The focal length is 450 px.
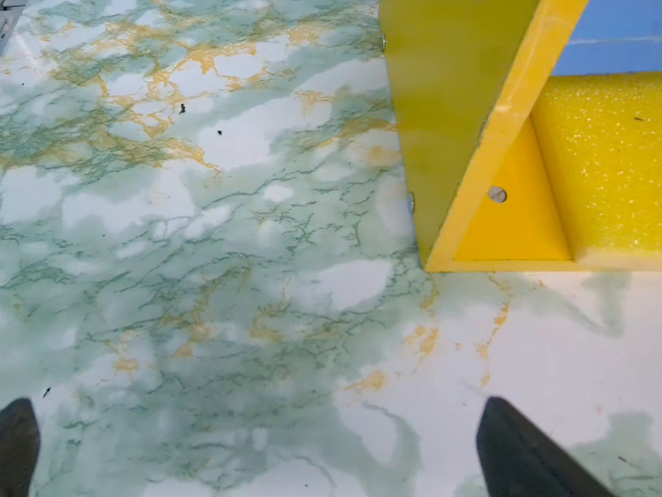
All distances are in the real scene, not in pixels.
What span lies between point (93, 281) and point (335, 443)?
14.9 centimetres

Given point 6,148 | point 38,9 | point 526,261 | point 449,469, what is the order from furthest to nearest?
point 38,9 → point 6,148 → point 526,261 → point 449,469

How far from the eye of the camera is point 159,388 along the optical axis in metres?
0.225

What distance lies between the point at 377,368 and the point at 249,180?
0.122 meters

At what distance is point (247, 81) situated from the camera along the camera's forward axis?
0.311 m

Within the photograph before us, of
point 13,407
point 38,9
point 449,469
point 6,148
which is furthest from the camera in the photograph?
point 38,9

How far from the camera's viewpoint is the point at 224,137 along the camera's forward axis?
11.35 inches

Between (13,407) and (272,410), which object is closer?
(13,407)

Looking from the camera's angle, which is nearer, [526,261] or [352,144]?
[526,261]

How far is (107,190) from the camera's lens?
0.269m

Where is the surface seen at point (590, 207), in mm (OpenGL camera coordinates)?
(121, 21, -246)

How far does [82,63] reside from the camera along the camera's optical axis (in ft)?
1.035

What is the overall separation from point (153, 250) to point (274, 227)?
0.237 feet

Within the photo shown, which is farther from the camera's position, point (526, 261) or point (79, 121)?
point (79, 121)

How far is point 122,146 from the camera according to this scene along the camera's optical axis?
0.283 m

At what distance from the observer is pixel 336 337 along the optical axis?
241 millimetres

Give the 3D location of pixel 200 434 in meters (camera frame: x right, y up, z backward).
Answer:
(-0.062, -0.079, -0.219)

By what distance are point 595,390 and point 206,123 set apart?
0.809 feet

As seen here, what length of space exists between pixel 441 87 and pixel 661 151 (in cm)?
13.1

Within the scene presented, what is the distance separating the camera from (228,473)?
21.4 centimetres

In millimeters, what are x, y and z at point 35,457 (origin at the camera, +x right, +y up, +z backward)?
(-65, -43, -97)

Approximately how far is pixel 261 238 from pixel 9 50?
11.09 inches

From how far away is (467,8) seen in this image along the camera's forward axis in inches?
6.52
